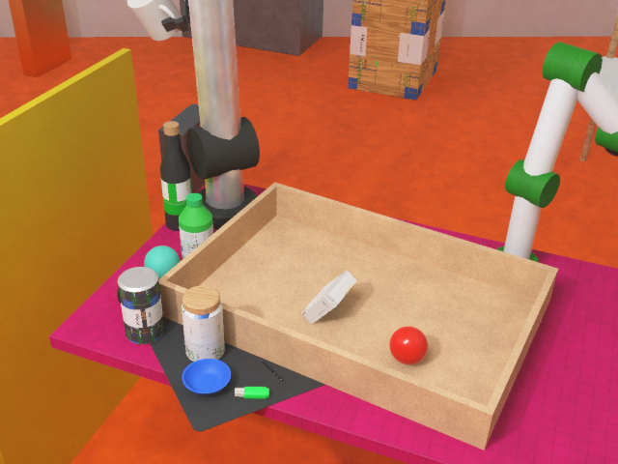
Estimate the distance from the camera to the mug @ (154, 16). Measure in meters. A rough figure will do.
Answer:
1.6 metres
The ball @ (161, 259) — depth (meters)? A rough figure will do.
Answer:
1.4 metres
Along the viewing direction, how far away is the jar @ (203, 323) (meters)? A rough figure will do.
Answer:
1.2 metres
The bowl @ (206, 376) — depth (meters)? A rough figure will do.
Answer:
1.2 metres
